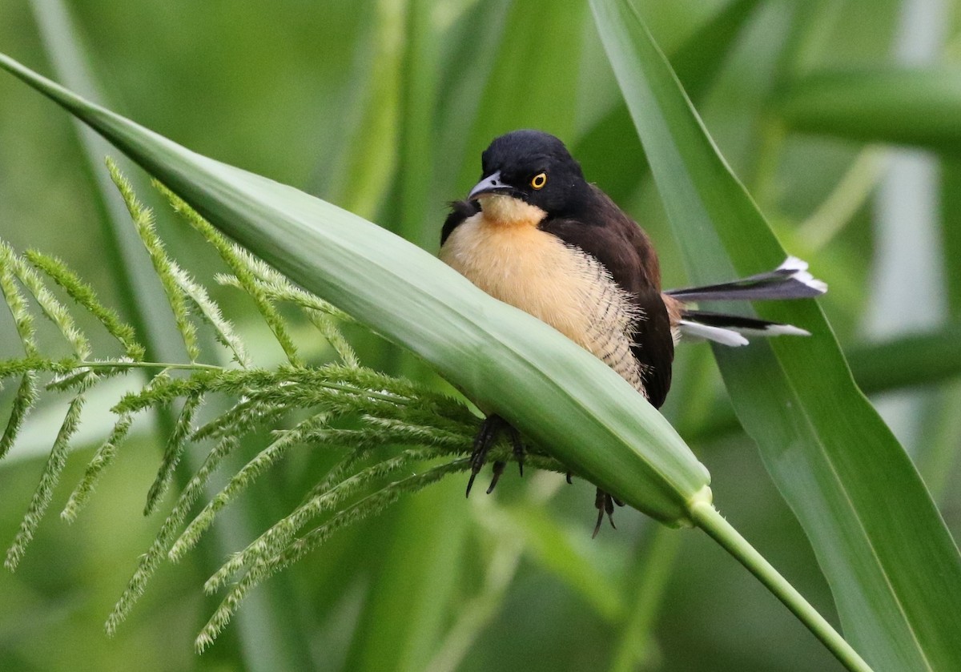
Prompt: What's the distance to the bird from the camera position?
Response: Roughly 38.2cm from the viewpoint.

